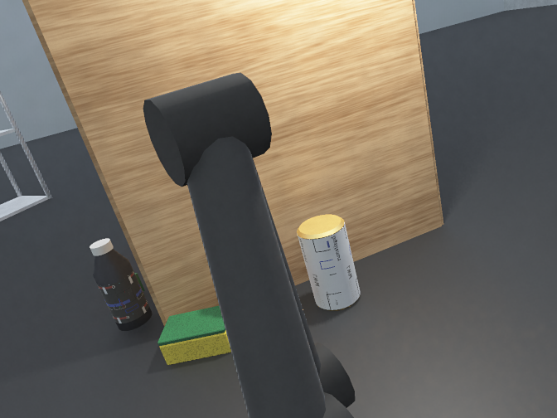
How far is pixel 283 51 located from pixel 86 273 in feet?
2.151

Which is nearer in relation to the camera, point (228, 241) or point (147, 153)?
point (228, 241)

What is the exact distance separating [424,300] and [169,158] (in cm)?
44.2

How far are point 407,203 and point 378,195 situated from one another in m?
0.058

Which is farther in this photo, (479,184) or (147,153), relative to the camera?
(479,184)

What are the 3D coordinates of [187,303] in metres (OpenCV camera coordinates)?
(-0.132, 0.139, 0.672)

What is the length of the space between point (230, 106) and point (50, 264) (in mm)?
981

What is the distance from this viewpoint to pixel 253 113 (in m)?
0.264

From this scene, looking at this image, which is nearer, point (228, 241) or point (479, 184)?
point (228, 241)

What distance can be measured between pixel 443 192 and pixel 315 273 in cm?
41.0

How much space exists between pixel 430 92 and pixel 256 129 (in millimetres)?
1654

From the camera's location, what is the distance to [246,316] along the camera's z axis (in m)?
0.232

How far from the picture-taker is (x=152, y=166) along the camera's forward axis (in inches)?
23.64

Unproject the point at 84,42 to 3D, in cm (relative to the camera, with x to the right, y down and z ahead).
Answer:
(-22.5, -19.3, 53.8)

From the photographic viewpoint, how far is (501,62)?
6.367 ft

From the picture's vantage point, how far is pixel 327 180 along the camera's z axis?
67.7cm

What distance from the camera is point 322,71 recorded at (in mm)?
627

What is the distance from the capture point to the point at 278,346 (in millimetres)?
228

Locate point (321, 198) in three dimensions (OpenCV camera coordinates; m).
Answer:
(0.065, -0.016, 0.683)

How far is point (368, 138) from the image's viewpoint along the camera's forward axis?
2.218 ft

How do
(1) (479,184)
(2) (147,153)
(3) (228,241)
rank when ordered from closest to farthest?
(3) (228,241)
(2) (147,153)
(1) (479,184)

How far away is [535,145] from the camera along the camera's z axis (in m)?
0.982

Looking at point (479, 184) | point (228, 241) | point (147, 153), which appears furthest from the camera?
point (479, 184)
